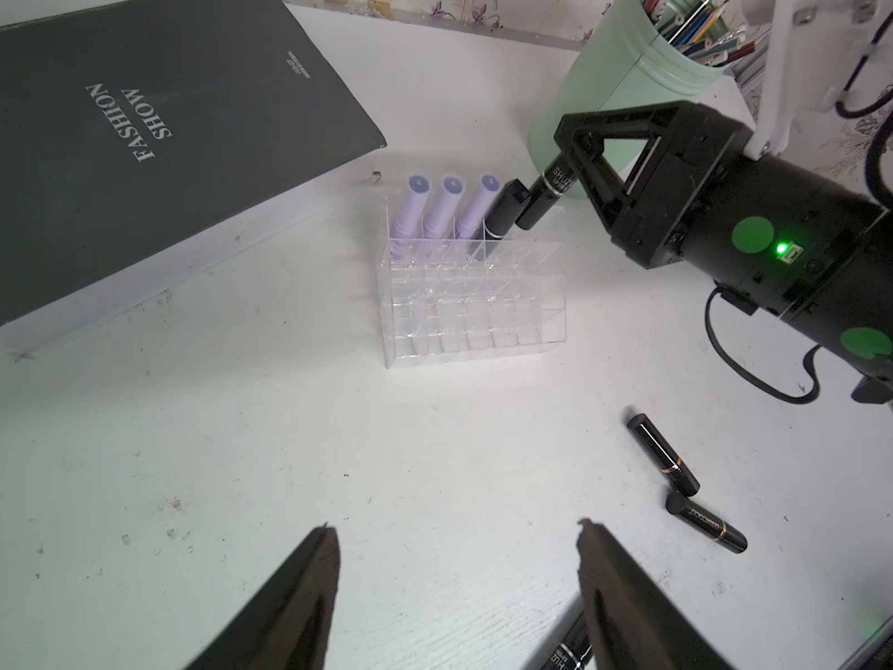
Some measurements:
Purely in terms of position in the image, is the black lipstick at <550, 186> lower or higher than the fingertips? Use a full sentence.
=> In the image, the black lipstick at <550, 186> appears higher than the fingertips.
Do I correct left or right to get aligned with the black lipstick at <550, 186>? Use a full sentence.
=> Aligning the TCP with the black lipstick at <550, 186> requires a shift to the right.
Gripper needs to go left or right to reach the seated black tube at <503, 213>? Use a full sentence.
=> For alignment with the seated black tube at <503, 213>, the direction of travel is right.
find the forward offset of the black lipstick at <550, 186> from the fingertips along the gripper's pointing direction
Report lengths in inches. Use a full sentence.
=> The axial distance from the jaws to the black lipstick at <550, 186> is 8.2 inches.
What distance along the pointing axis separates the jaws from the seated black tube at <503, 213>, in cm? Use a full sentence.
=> The axial distance from the jaws to the seated black tube at <503, 213> is 21.1 centimeters.
